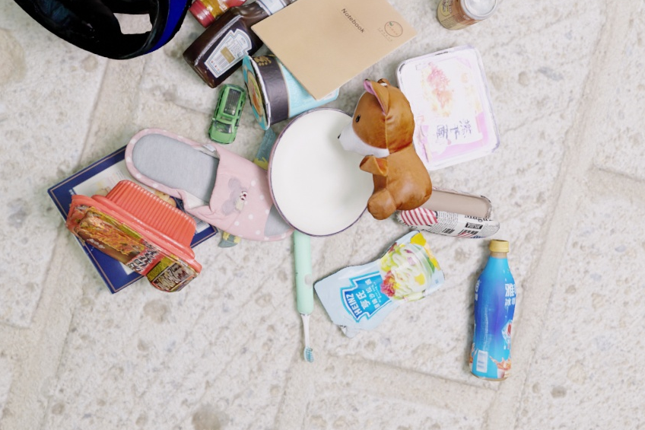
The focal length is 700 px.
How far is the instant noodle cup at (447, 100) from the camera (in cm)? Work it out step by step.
Edge pixels: (435, 51), (464, 162)
Actual span across the view ≈ 17.7 cm
Apparent span = sqrt((464 - 435)^2 + (162 - 51)^2) = 115 px
Distance = focal length * actual span / apparent span = 700 * 17.7 / 115 = 107.7 cm
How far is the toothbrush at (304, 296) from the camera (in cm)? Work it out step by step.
Edge pixels: (300, 232), (308, 362)
Actual span across the view ≈ 20.1 cm
Apparent span = sqrt((308 - 300)^2 + (362 - 232)^2) = 130 px
Distance = focal length * actual span / apparent span = 700 * 20.1 / 130 = 108.2 cm
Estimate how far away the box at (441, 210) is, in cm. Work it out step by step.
Edge pixels: (397, 211), (499, 228)
Actual span across the view ≈ 16.0 cm
Apparent span = sqrt((499 - 397)^2 + (228 - 211)^2) = 103 px
Distance = focal length * actual span / apparent span = 700 * 16.0 / 103 = 108.7 cm
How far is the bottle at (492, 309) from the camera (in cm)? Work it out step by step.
Edge pixels: (499, 239), (488, 380)
Actual span across the view ≈ 22.4 cm
Apparent span = sqrt((499 - 488)^2 + (380 - 239)^2) = 141 px
Distance = focal length * actual span / apparent span = 700 * 22.4 / 141 = 111.2 cm
